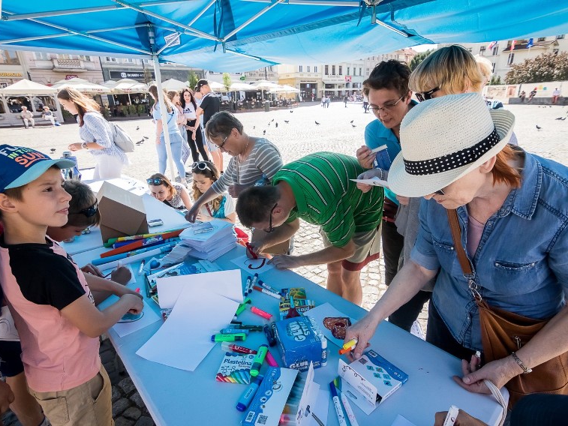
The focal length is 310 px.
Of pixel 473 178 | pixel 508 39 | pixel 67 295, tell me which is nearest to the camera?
pixel 473 178

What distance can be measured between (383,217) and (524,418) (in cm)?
180

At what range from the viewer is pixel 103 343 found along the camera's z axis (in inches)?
100

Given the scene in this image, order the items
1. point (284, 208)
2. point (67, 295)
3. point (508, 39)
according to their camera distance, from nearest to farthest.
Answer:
point (67, 295)
point (284, 208)
point (508, 39)

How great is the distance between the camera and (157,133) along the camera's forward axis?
20.5 feet

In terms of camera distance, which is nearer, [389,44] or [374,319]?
[374,319]

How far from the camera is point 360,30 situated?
2945mm

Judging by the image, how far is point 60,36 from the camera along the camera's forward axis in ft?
11.9

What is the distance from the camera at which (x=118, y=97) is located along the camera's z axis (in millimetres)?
28056

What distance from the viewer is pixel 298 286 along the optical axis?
1670 millimetres

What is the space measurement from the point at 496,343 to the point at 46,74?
3403 cm

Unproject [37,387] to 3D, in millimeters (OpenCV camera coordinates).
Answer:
(-932, 659, 1176)

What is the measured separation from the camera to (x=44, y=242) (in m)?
1.18

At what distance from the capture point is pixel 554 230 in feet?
2.92

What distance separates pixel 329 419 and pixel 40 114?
30305 mm

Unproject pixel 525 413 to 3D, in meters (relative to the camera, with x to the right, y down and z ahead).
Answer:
(0.41, 0.34, 0.52)

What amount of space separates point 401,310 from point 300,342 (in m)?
1.11

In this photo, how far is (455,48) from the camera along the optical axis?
154 cm

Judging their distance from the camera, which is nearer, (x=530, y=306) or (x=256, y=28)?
(x=530, y=306)

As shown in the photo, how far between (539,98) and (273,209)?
35531mm

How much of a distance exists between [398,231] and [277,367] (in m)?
1.20

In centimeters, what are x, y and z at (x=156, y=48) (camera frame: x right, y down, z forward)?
(-180, -233, 438)

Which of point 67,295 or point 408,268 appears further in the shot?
point 408,268
